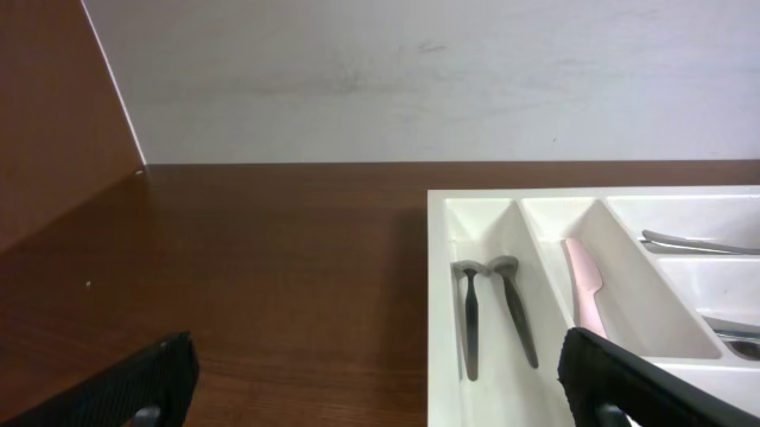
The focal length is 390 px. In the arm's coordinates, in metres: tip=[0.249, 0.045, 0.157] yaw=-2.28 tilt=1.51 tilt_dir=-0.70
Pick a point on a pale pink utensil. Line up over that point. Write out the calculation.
Pale pink utensil: pixel (587, 276)
Where the gripper would land: below the picture
Error right in the picture ~ 0.179 m
Error up in the picture ~ 0.211 m
Picture right, in the arm's axes = (cos(yaw), sin(yaw)) = (cos(-2.28), sin(-2.28)) = (-0.651, -0.759)
Picture up, in the arm's axes = (-sin(yaw), cos(yaw)) = (0.759, -0.651)
Move = error right * picture right + error up * picture up = 0.179 * (-0.651, -0.759) + 0.211 * (0.759, -0.651) = (0.044, -0.273) m
Target = tip + move = (0.249, 0.045) + (0.044, -0.273) = (0.293, -0.228) m
Length of the move = sqrt(0.044**2 + (-0.273)**2) = 0.277 m
Lined up before the move (within 0.02 m)? 0.277 >= 0.02, so no
